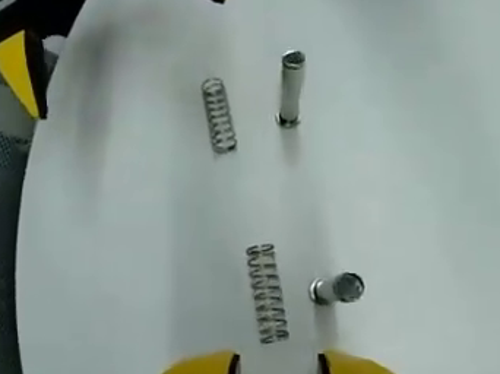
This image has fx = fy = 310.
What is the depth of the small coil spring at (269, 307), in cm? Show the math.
True span ≈ 5.2 cm
Edges: (259, 246), (275, 341)
Span in pixels = √((275 - 259)² + (341 - 246)²) = 96 px
Distance = focal length · true span / span in pixels = 310 · 5.2 / 96 = 16.8 cm
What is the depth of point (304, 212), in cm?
17.5
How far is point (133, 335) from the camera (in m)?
0.156
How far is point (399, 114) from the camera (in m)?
0.194
